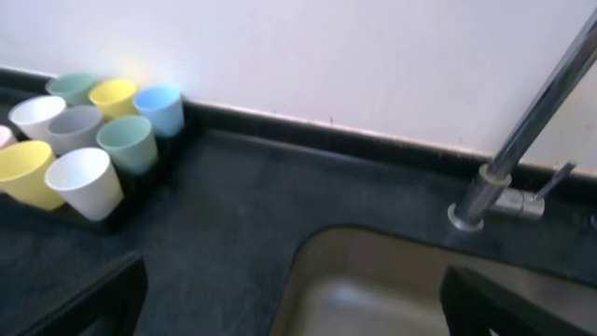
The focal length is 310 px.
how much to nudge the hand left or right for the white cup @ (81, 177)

left 28.8 cm

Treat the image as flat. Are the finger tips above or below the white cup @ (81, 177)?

below

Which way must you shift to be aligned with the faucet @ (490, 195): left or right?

right

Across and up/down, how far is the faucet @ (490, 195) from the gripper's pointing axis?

right 23.7 cm and down 13.3 cm

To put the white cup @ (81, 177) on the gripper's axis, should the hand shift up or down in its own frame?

down

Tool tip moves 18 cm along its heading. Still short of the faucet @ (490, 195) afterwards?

yes

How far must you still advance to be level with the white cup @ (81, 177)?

26.8 cm

